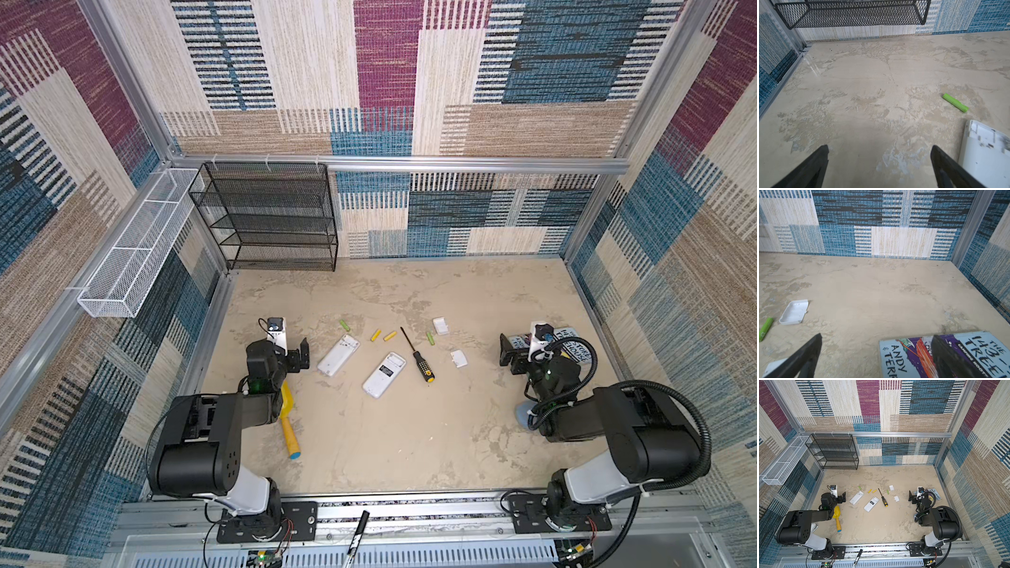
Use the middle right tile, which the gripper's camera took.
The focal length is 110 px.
Q1. Forward gap along the tool axis between gripper tips and the book located at 913,358?
A1. 3.3 cm

Q2. Forward gap along the tool axis between gripper tips and the bay cover located at 793,312?
A2. 12.5 cm

Q3. In image space from the wrist cam, does the gripper go up or down toward the book located at 913,358?
A3. down

Q4. Which way must you shift to be aligned with the book located at 913,358: left or right?
A4. right

Q5. is the bay cover located at 793,312 on the gripper's right side
(yes/no)
A5. no

